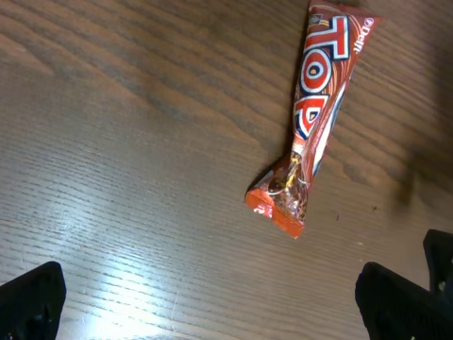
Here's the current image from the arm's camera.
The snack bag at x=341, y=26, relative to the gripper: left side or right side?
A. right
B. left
A
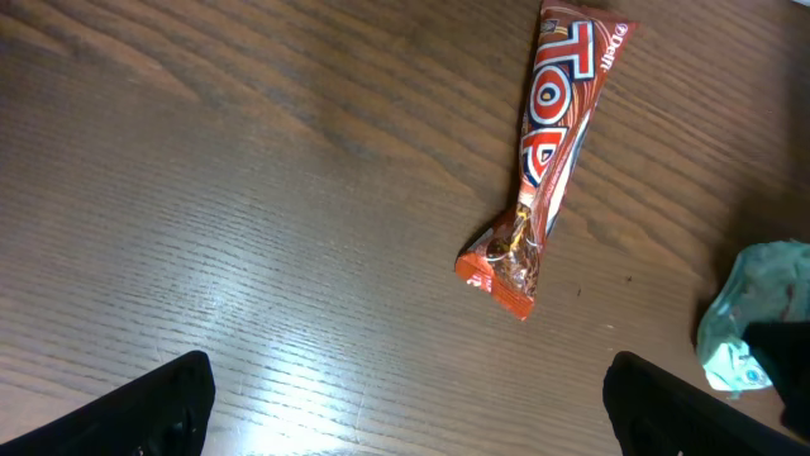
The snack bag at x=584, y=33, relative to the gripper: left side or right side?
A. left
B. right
B
